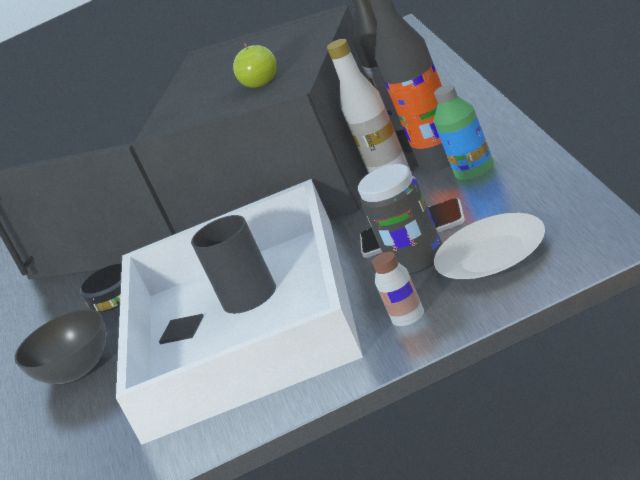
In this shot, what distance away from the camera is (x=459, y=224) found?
2104mm

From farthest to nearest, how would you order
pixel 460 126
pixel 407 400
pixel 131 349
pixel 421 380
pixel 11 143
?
pixel 11 143
pixel 407 400
pixel 460 126
pixel 131 349
pixel 421 380

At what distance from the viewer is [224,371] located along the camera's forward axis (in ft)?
6.23

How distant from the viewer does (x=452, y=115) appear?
2173 millimetres

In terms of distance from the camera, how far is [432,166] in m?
2.28

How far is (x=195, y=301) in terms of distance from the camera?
2208 mm

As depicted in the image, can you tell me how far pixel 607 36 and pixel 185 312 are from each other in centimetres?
230.0

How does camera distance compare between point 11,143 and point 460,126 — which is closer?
point 460,126

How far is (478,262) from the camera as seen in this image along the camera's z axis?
199.2 centimetres

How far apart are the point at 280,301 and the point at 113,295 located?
306mm

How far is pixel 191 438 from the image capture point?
1.90m

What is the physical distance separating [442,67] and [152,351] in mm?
788

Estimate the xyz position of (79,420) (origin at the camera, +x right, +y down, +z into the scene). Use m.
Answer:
(-0.320, 0.240, 2.048)

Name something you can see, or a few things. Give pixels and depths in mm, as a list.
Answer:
- bottle [397,290]: 1912 mm
- tile [181,329]: 2140 mm

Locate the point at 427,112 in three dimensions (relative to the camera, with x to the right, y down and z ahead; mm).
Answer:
(156, -185, 2233)

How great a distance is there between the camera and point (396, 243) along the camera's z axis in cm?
201.3

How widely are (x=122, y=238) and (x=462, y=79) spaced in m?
0.62

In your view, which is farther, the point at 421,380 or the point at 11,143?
the point at 11,143
